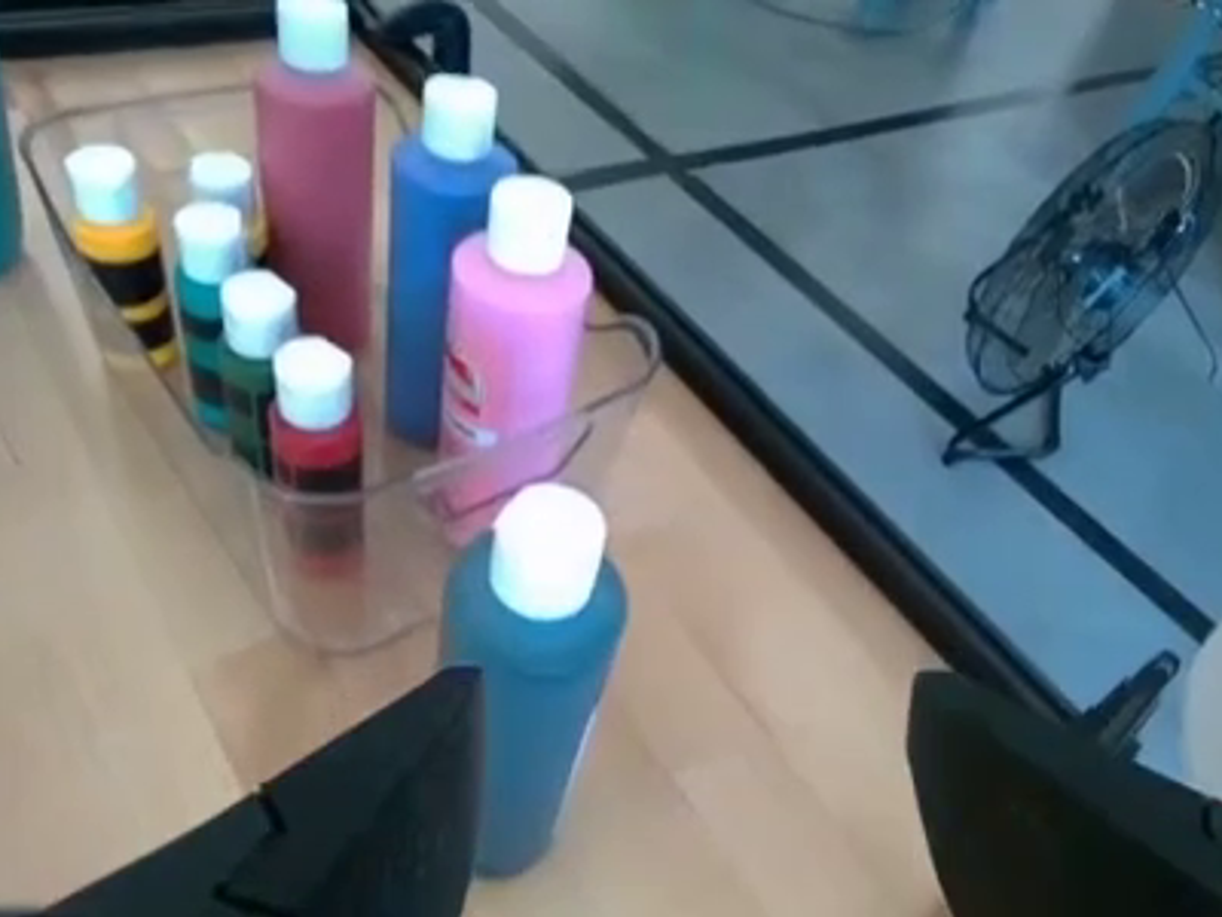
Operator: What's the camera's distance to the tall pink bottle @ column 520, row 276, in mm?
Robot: I'd estimate 338 mm.
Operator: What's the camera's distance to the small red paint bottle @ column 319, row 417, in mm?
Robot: I'd estimate 357 mm.
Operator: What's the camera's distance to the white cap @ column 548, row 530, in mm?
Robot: I'd estimate 241 mm.
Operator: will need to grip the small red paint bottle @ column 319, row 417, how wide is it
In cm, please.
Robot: I'd estimate 3.1 cm.
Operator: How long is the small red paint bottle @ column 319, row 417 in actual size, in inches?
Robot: Estimated 3.3 in.
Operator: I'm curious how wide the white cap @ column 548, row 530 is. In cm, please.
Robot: Just about 2.6 cm.
